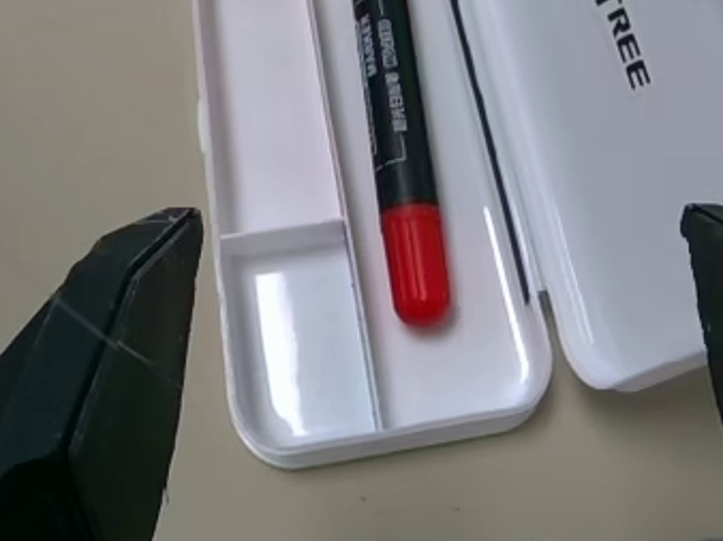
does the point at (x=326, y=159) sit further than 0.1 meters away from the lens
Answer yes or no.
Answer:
Yes.
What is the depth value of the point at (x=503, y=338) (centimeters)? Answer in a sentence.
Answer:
Seen from the camera, the point at (x=503, y=338) lies at a depth of 23.8 centimeters.
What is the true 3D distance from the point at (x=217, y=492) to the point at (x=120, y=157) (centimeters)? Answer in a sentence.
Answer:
The point at (x=217, y=492) and the point at (x=120, y=157) sit about 10.5 centimeters from each other.
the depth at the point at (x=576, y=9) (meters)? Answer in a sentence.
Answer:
The camera sees the point at (x=576, y=9) at a depth of 0.231 meters.
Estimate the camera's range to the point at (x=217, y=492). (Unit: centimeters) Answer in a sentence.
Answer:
In camera coordinates, the point at (x=217, y=492) has a depth of 22.8 centimeters.
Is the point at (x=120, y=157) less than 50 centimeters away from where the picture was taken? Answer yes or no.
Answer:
Yes.
